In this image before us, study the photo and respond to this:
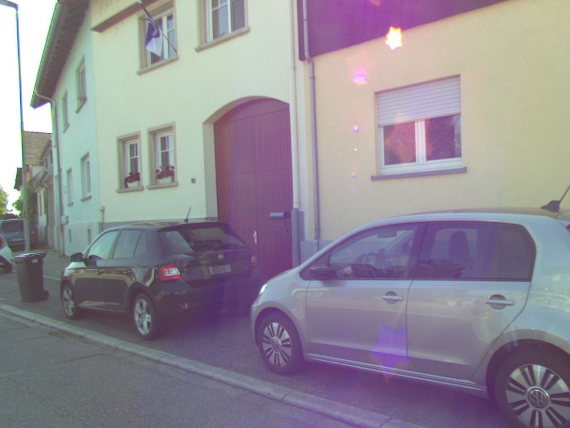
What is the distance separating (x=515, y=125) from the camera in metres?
6.10

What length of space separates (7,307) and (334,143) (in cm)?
718

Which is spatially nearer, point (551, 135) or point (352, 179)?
point (551, 135)

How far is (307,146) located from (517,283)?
595 cm

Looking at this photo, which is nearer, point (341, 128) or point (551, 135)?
point (551, 135)

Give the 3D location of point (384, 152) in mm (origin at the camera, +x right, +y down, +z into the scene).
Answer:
(1616, -974, 7673)

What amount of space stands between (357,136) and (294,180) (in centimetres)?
169

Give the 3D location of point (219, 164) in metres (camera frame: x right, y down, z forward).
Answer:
(-1.39, -1.04, 10.74)

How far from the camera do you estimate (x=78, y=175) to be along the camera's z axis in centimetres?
1741

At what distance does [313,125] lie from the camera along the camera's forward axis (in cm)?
834

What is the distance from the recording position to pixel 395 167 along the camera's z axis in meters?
7.54

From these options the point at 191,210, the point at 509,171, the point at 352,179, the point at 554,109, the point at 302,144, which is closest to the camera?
the point at 554,109

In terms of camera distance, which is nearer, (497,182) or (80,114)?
(497,182)

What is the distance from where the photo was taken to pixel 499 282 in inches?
121

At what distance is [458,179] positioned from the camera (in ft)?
21.8

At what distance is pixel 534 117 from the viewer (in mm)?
5934

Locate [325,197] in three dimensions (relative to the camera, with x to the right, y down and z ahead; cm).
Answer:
(71, -28, 831)

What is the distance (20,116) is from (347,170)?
508 inches

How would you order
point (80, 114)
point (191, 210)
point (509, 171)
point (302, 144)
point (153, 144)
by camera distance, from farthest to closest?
point (80, 114) → point (153, 144) → point (191, 210) → point (302, 144) → point (509, 171)

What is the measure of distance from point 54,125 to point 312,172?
19716 millimetres

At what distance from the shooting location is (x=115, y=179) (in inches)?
527

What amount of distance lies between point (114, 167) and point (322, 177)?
7119 mm

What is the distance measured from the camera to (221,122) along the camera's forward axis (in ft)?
35.0
